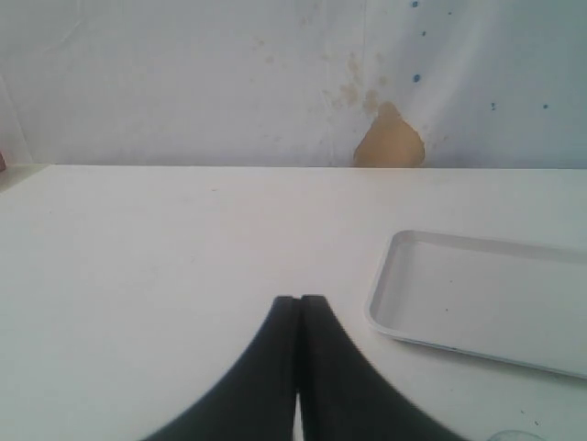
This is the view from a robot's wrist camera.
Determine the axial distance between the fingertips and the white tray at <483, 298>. Approx. 26.3 centimetres.
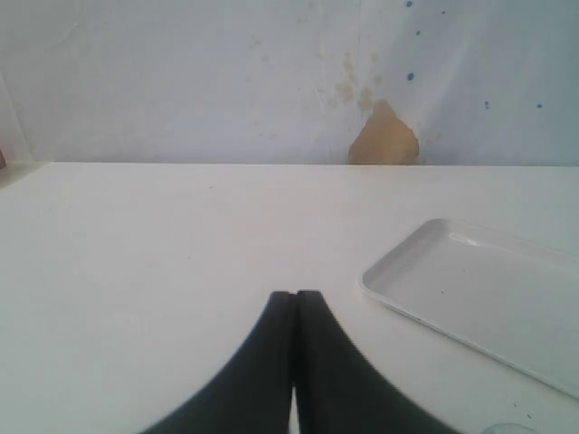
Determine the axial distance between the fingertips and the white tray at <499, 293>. Approx. 26.1 centimetres.
